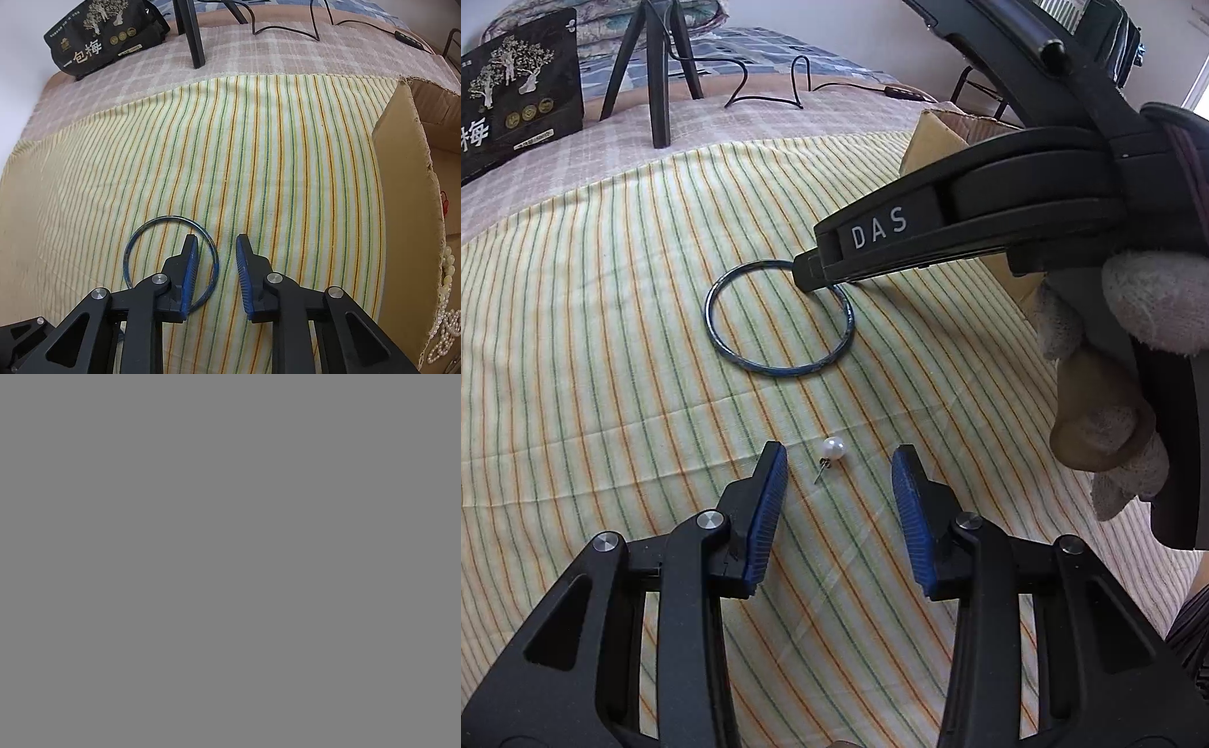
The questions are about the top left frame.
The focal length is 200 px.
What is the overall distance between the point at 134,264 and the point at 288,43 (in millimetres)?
281

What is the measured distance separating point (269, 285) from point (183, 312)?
0.04 meters

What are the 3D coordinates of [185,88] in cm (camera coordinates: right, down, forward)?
(-4.3, -9.7, 18.0)

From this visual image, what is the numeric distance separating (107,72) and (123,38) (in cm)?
6.7

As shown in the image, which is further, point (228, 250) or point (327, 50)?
point (327, 50)

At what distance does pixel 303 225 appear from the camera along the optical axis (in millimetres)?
117

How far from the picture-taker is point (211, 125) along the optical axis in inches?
6.22

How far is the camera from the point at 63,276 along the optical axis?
0.13 meters

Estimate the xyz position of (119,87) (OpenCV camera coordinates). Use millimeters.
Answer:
(-148, -137, 221)

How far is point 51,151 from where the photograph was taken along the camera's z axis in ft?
0.67

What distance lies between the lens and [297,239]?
0.377 ft

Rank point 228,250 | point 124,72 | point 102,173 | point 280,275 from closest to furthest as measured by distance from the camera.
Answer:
1. point 280,275
2. point 228,250
3. point 102,173
4. point 124,72

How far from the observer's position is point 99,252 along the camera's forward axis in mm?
134

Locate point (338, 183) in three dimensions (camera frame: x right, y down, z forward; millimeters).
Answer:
(73, -3, 122)

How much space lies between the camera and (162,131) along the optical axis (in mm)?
166

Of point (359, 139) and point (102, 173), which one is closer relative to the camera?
point (359, 139)

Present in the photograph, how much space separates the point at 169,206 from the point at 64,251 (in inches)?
5.02

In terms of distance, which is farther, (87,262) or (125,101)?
(125,101)

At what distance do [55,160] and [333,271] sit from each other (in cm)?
32.1

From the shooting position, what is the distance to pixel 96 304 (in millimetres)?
53

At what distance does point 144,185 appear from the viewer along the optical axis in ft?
0.49

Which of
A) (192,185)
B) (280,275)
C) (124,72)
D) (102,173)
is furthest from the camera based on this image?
(124,72)

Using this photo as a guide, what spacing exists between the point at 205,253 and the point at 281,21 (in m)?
0.32
